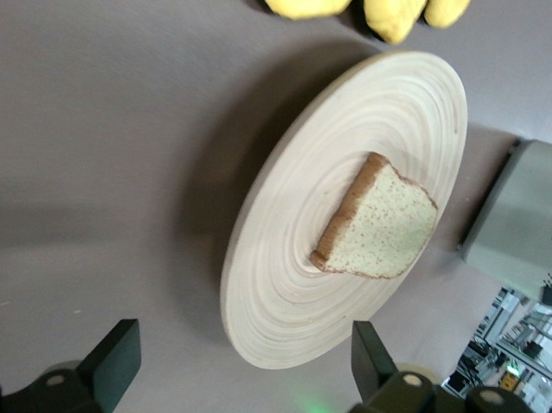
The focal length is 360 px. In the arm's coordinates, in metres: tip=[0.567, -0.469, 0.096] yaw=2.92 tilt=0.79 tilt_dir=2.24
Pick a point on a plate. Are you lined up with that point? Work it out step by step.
Plate: at (398, 105)
Where the gripper would land if it went straight down: (153, 237)
Error right in the image ≈ 0.211 m
Error up in the image ≈ 0.052 m
Image right, in the arm's axes = (cos(yaw), sin(yaw)) = (cos(2.92), sin(2.92)) = (-0.976, 0.220)
Image up, in the arm's axes = (-sin(yaw), cos(yaw)) = (-0.220, -0.976)
Move = error right × image right + error up × image up = 0.211 × (-0.976, 0.220) + 0.052 × (-0.220, -0.976) = (-0.217, -0.004) m
Target = tip + move = (0.567, -0.469) + (-0.217, -0.004) = (0.350, -0.473) m
Distance to move = √((-0.217)² + (-0.004)²) = 0.217 m
Lined up (within 0.02 m)? 0.217 ≥ 0.02, so no
